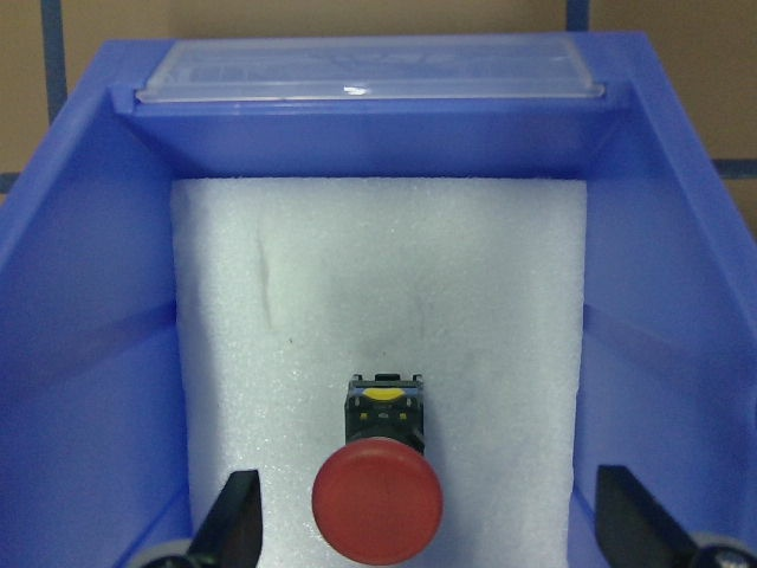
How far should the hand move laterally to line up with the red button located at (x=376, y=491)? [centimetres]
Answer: left by 1.4
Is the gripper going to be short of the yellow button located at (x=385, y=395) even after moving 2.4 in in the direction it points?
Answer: Nope
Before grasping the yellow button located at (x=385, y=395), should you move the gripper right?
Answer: Nope
